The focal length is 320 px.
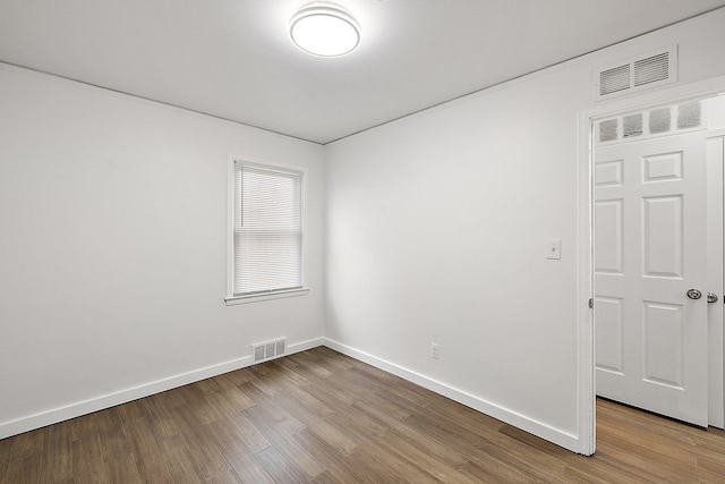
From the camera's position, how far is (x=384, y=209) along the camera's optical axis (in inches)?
136

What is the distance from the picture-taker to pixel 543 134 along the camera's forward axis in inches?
91.1

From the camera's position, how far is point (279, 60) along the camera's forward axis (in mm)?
2227

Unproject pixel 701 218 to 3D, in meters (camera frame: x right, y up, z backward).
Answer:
(2.53, 0.18, -2.42)

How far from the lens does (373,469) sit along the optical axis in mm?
1985

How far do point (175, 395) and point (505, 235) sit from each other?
3.13m

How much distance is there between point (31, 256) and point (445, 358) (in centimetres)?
334

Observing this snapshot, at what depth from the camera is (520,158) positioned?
2432 mm

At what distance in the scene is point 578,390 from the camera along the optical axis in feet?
7.04

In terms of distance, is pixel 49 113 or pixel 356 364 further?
pixel 356 364

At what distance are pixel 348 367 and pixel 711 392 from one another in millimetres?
2942

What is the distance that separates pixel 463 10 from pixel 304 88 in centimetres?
136

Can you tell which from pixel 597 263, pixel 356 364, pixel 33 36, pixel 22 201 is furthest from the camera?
pixel 356 364

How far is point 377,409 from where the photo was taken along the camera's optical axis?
105 inches

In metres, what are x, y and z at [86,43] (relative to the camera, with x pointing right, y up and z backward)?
(-1.73, 1.24, -2.04)

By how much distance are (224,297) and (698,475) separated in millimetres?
3766

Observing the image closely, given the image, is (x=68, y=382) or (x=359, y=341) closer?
(x=68, y=382)

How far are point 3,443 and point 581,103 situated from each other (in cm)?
447

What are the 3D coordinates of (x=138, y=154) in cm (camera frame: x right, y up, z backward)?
(-193, 75, -281)

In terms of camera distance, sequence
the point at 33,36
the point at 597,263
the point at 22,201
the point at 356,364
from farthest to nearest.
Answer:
1. the point at 356,364
2. the point at 597,263
3. the point at 22,201
4. the point at 33,36

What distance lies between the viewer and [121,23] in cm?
185

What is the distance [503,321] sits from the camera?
99.6 inches

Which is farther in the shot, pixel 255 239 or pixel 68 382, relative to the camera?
pixel 255 239
